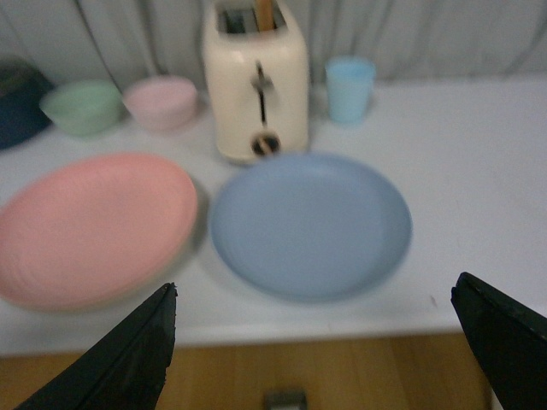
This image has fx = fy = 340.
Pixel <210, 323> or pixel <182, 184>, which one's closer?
Pixel <210, 323>.
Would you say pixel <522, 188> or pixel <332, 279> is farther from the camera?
Pixel <522, 188>.
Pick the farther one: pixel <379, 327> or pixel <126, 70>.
Pixel <126, 70>.
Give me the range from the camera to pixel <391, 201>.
40.2 centimeters.
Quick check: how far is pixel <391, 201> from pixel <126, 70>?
51.3 centimeters.
